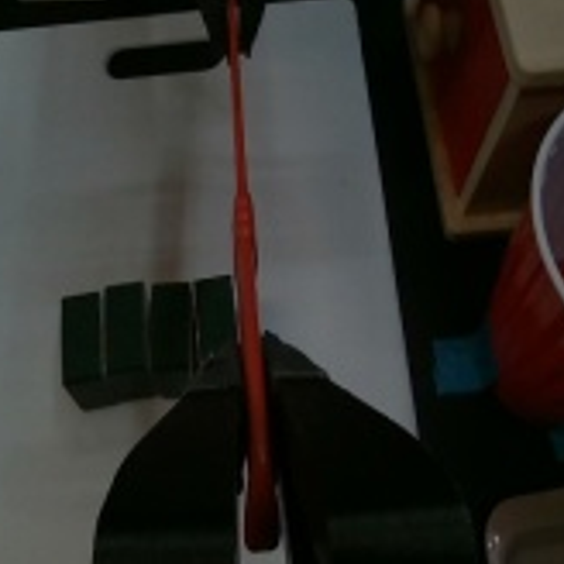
The spot at <53, 42> appears at a camera distance of 0.384 m.
The spot at <36, 118> appears at a camera distance of 0.362 m.
The spot at <221, 369> appears at a camera distance of 0.114 m.
The spot at <252, 132> appears at a camera distance of 0.358 m.
The spot at <208, 232> appears at a camera distance of 0.332 m.
The spot at <194, 441> appears at a camera distance of 0.088 m.
As the crow flies, the spot at <472, 359> to the spot at <252, 132> is 0.171 m.
